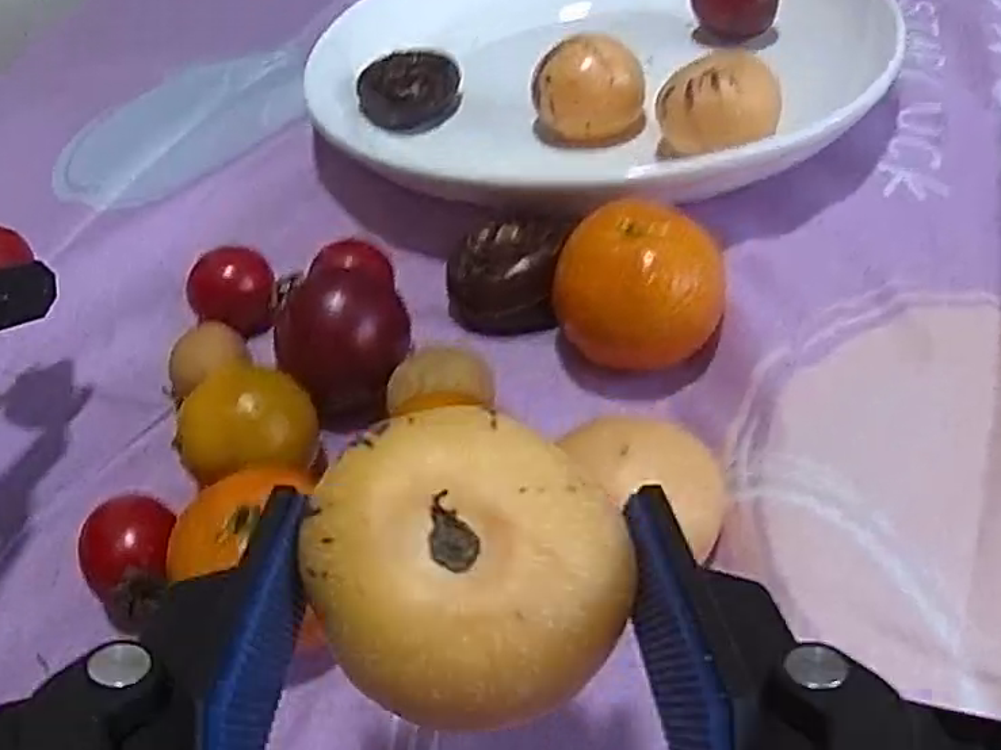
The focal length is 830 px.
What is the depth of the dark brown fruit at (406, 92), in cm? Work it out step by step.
Physical size ≈ 4.3 cm
Endpoints: (358, 92), (459, 92)
Size in the image = 459 − 358 = 101 px
Depth = focal length × physical size ÷ size in the image = 830 × 4.3 ÷ 101 = 35.3 cm
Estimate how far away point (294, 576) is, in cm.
10.0
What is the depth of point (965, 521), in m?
0.173
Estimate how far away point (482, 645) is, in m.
0.090
